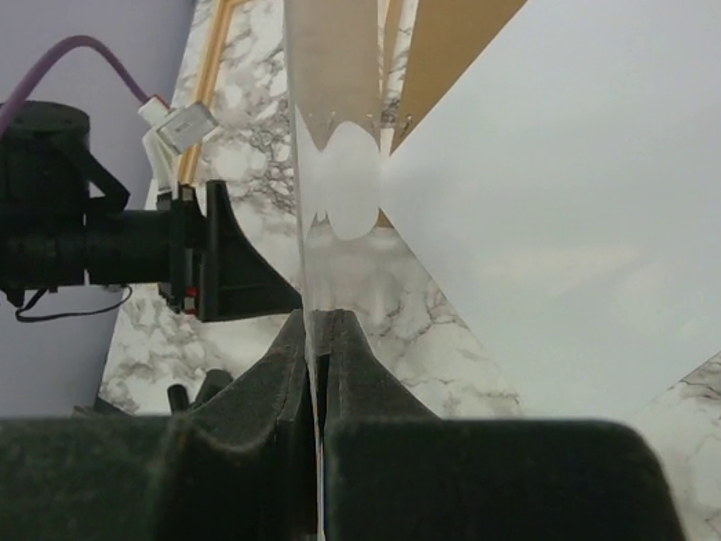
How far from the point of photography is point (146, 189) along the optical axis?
2.822 ft

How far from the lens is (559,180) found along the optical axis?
0.408m

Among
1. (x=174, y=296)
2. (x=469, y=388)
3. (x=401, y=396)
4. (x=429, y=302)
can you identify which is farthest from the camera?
(x=429, y=302)

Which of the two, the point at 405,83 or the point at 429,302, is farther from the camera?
the point at 405,83

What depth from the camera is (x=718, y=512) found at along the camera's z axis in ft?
1.031

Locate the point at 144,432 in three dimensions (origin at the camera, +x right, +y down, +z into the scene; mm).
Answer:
(-13, 10, 34)

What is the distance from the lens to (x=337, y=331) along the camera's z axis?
12.3cm

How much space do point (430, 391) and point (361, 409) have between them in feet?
1.233

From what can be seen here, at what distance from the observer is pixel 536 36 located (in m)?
0.441

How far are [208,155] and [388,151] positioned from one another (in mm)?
307

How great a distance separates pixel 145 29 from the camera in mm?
835

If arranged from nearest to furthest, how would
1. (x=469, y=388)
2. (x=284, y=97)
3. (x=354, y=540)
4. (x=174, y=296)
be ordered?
(x=354, y=540) → (x=174, y=296) → (x=469, y=388) → (x=284, y=97)

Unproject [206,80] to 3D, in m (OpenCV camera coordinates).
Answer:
(-0.218, -0.268, 0.749)

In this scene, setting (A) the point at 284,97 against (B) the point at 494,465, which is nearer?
(B) the point at 494,465

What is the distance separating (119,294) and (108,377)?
0.126 meters

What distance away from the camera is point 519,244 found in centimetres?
41.8

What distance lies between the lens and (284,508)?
0.201 ft

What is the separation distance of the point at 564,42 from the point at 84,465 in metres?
0.473

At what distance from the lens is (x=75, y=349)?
2.635 feet

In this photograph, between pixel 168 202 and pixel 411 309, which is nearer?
pixel 168 202

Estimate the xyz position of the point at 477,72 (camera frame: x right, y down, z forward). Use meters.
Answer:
(0.103, -0.174, 0.472)

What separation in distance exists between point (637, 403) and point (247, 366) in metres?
0.384

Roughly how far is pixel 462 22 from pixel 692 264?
293mm
